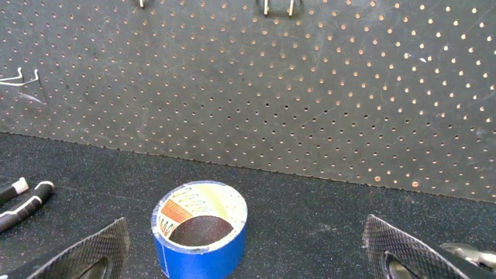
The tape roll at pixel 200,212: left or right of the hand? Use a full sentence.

Aligning the TCP with the tape roll at pixel 200,212 requires a shift to the left.

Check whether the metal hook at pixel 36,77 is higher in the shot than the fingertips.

Yes.

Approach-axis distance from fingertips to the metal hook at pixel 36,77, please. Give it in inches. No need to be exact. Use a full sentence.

Along where the gripper points, the separation between its tips and the metal hook at pixel 36,77 is 12 inches.

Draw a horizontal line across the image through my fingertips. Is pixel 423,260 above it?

No.

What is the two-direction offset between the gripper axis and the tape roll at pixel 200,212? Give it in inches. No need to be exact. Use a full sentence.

The in-plane displacement from the gripper axis to the tape roll at pixel 200,212 amounts to 2 inches left and 5 inches down.

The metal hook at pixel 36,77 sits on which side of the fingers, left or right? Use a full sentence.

Relative to the end effector, the metal hook at pixel 36,77 falls on the left.

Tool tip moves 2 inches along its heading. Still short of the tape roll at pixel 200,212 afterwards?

Yes

